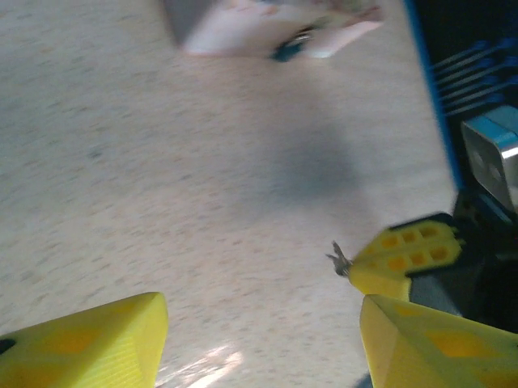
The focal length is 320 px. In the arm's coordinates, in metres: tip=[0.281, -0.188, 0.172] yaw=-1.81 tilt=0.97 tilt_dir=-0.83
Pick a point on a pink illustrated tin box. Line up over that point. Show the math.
Pink illustrated tin box: at (236, 27)
Spot straight below the gripper: (115, 293)
Error right in the picture: about 0.057 m
Error up in the picture: about 0.220 m
Picture right, in the arm's axes = (cos(yaw), sin(yaw)) = (cos(-1.81), sin(-1.81)) = (-0.237, -0.972)
Picture up, in the arm's axes = (-sin(yaw), cos(yaw)) = (0.972, -0.237)
Move = error right * picture right + error up * picture up = 0.057 * (-0.237, -0.972) + 0.220 * (0.972, -0.237) = (0.200, -0.108) m
New position = tip + move = (0.281, -0.188) + (0.200, -0.108) = (0.481, -0.296) m
Distance to move = sqrt(0.200^2 + (-0.108)^2) = 0.227 m
Lined up to begin with (within 0.02 m)? 0.227 >= 0.02, so no
